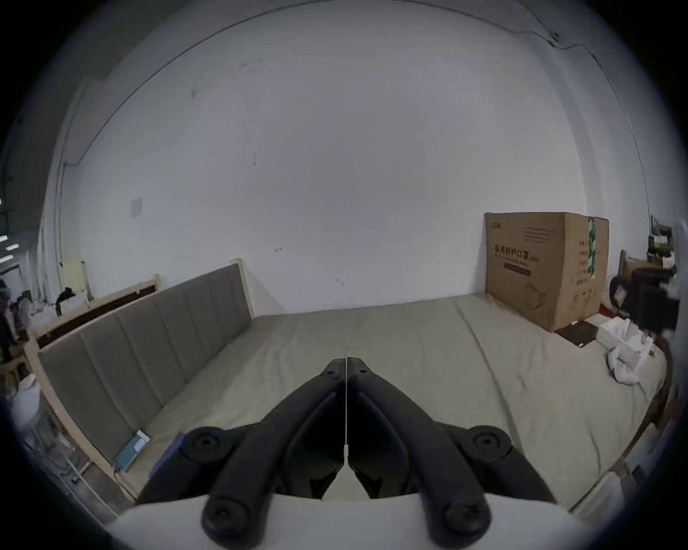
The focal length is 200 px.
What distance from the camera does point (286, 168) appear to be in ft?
3.342

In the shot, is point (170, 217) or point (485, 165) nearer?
point (485, 165)

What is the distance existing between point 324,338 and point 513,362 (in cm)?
73.9

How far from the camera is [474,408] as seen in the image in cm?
37.1

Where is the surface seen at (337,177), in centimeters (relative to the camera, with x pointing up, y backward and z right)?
(53.5, -101.9, -3.8)

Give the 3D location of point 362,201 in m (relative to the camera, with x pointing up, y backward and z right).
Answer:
(0.400, -1.044, 0.098)

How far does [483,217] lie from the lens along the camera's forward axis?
3.326 ft

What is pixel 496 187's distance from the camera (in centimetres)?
95.3

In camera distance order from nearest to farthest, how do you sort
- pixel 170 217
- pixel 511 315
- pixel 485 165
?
pixel 511 315
pixel 485 165
pixel 170 217

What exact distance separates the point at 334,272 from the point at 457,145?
41.79 inches

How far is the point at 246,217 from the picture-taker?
109.1 centimetres

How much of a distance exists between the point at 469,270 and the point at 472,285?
101 millimetres

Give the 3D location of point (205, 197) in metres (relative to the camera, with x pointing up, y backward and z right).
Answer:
(0.512, -1.070, -0.908)

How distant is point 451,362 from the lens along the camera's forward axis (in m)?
0.568

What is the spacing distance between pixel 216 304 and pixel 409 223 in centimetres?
107.7

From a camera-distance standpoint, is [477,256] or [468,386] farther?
[477,256]

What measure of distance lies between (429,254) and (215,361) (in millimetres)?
1205

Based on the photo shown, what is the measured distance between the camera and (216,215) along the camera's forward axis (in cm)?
109.4

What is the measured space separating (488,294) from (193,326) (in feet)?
5.086

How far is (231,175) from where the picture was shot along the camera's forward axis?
3.397ft

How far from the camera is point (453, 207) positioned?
1018mm

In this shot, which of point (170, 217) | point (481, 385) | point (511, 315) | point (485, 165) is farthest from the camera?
point (170, 217)
